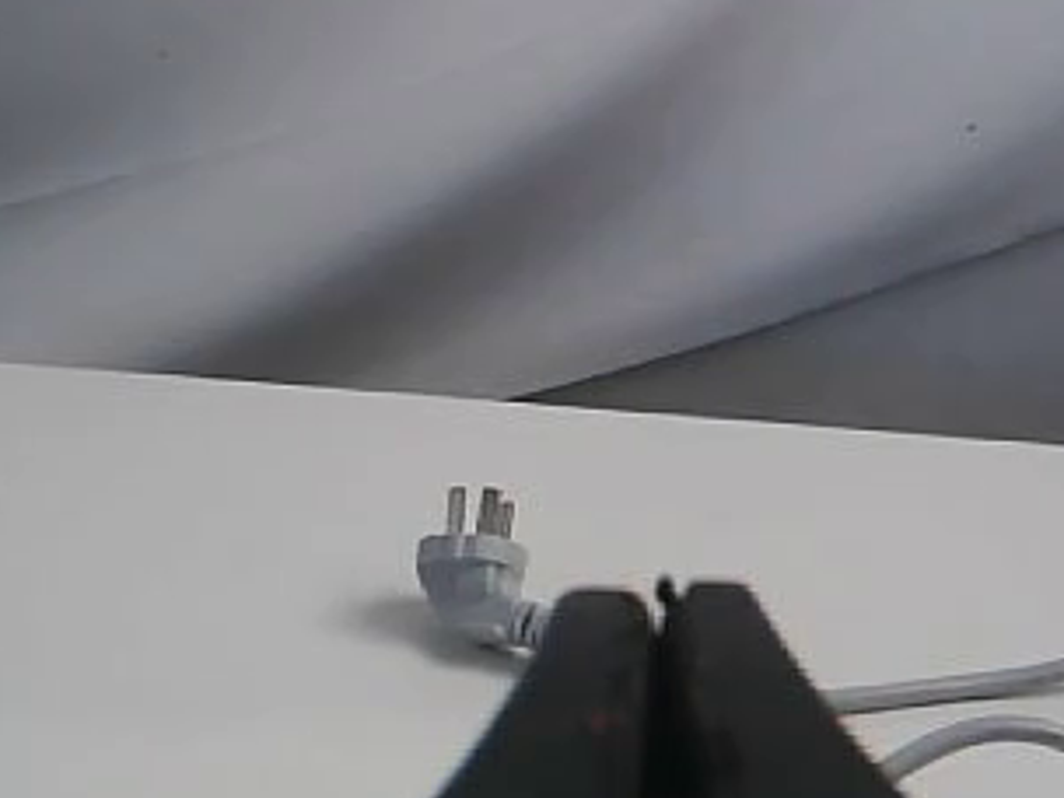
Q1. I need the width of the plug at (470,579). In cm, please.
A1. 3.4cm

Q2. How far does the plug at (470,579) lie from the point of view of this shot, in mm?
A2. 530mm

